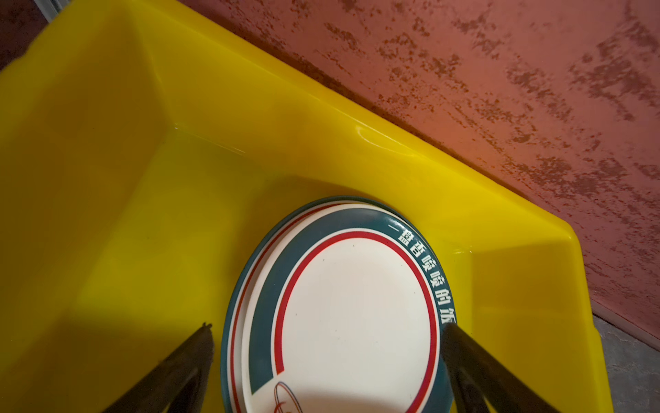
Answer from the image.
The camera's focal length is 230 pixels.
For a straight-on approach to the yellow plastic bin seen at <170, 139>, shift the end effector 11.9 centimeters left and 4.9 centimeters up.
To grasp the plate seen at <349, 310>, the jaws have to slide right.
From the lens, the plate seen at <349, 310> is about 18.4 centimeters away.
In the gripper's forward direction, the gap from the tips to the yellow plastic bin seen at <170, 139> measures 12.1 centimeters.
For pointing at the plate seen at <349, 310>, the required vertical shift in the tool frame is down.
